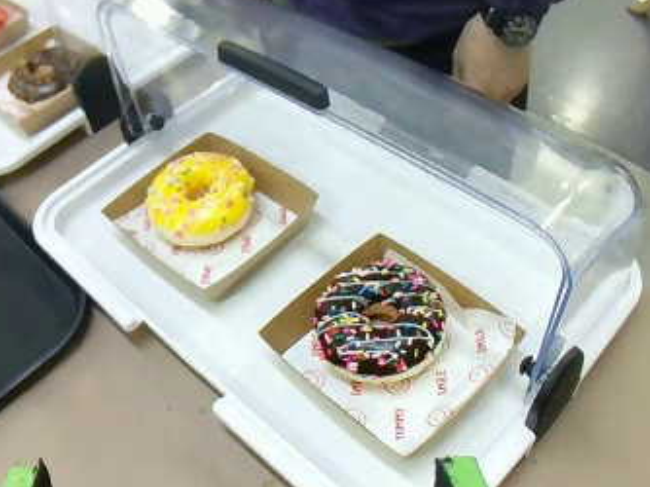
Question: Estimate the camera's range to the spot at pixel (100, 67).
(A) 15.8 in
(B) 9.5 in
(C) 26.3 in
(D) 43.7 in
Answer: C

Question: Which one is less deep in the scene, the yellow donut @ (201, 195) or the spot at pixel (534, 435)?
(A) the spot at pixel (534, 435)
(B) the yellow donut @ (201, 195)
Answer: A

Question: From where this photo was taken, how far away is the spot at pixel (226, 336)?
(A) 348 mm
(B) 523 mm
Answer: B

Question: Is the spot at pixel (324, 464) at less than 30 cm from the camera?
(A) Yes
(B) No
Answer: B

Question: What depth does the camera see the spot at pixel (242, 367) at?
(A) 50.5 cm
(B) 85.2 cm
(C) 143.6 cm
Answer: A

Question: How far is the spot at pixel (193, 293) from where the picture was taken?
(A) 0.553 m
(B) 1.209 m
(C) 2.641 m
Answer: A

